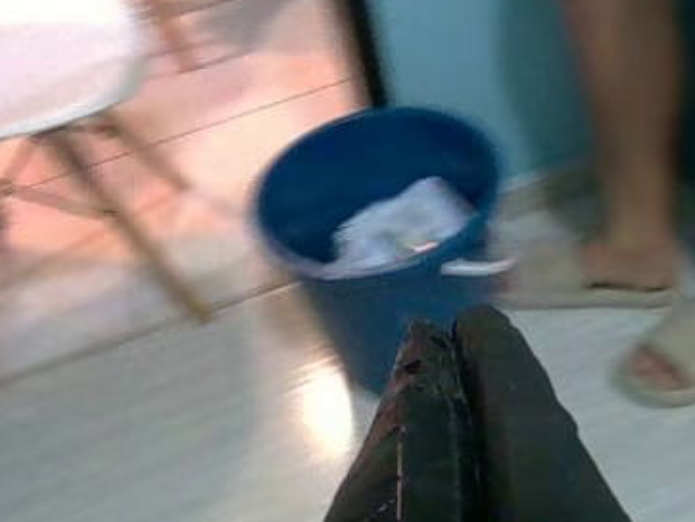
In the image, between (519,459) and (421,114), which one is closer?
(519,459)

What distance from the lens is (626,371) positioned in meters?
0.941

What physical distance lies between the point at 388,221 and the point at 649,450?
408 mm

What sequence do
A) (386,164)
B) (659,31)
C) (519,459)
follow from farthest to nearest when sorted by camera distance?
(386,164), (659,31), (519,459)

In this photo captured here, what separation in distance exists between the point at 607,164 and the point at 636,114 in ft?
0.267

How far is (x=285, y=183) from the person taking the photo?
975 millimetres

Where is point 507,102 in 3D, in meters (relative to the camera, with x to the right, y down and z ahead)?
(0.219, -0.215, 1.061)

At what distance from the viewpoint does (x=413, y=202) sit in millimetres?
978

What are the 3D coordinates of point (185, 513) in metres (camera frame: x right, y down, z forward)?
(-0.200, 0.313, 0.972)

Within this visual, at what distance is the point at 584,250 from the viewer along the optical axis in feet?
3.391

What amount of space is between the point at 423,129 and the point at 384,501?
914 mm

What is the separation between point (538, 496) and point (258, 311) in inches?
44.72

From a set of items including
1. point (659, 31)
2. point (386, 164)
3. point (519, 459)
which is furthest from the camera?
point (386, 164)

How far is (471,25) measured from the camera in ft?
3.188

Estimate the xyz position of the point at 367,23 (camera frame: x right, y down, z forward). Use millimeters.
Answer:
(26, -287, 952)

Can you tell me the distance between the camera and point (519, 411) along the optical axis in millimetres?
74

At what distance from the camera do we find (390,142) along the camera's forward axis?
3.206ft

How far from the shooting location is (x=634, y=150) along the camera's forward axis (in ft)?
2.904

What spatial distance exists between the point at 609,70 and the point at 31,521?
2.934 ft

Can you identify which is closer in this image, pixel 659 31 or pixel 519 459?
pixel 519 459

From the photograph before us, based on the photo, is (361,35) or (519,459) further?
(361,35)

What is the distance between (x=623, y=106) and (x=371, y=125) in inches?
11.61

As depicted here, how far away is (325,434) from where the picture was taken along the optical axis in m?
1.006
